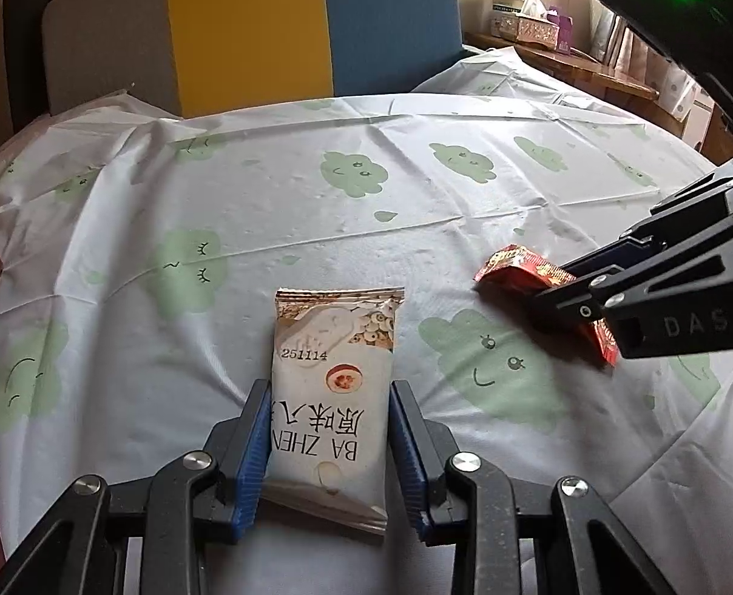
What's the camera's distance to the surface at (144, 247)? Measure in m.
0.181
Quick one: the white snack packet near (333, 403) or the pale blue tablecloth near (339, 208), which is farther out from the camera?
pale blue tablecloth
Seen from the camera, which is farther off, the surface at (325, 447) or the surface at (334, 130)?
surface at (334, 130)
